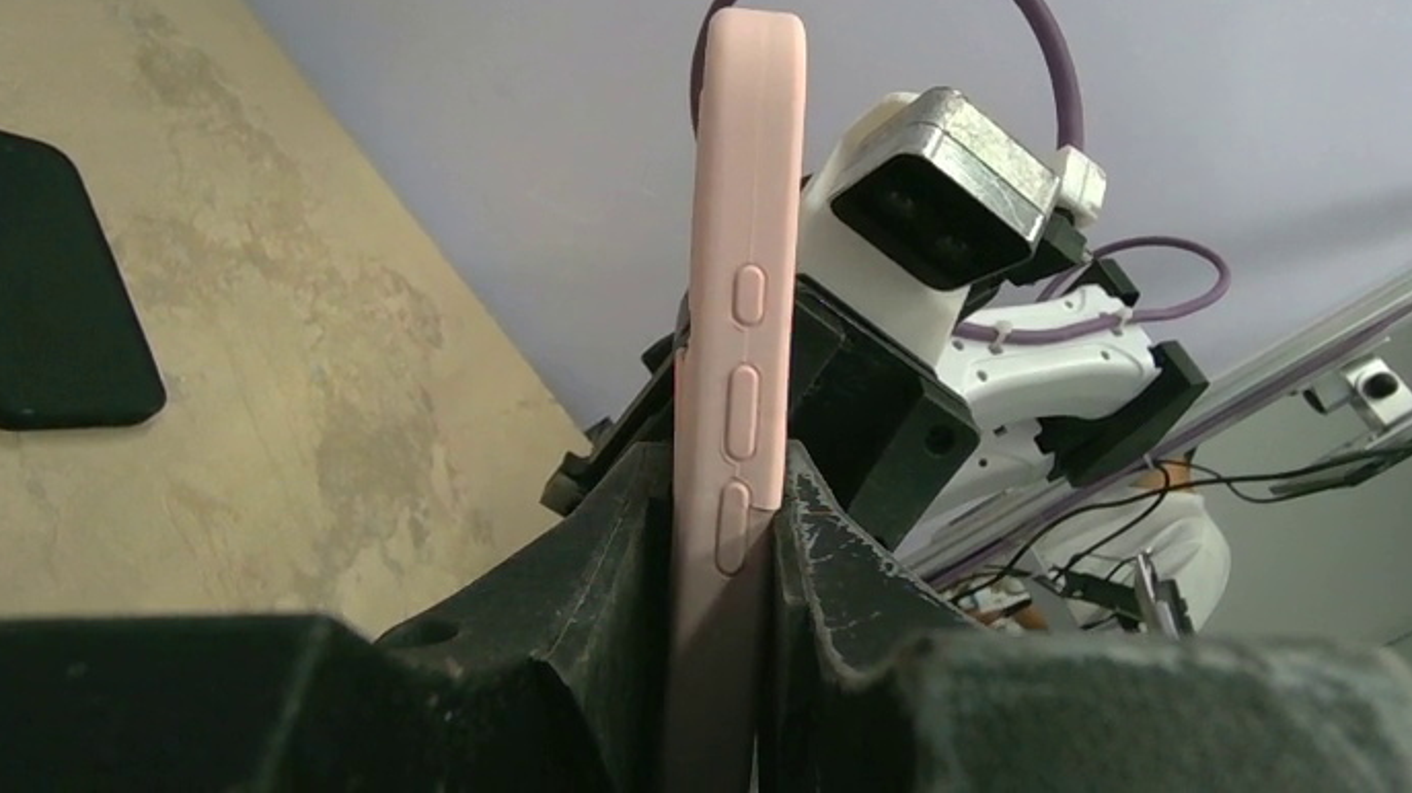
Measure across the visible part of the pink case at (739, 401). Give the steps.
Actual size ≈ 1.2 cm
Opposite edges: (677, 398), (785, 404)
Size in the image = √((785 − 677)² + (404 − 398)²) = 108 px
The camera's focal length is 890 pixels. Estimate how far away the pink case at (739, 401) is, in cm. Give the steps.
Distance from the camera = focal length × actual size ÷ size in the image = 890 × 1.2 ÷ 108 = 9.9 cm
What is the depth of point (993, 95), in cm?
74.8
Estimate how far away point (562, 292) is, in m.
0.803
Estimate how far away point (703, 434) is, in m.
0.099
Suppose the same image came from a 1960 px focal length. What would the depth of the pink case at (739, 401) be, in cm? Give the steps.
Distance from the camera = focal length × actual size ÷ size in the image = 1960 × 1.2 ÷ 108 = 21.8 cm
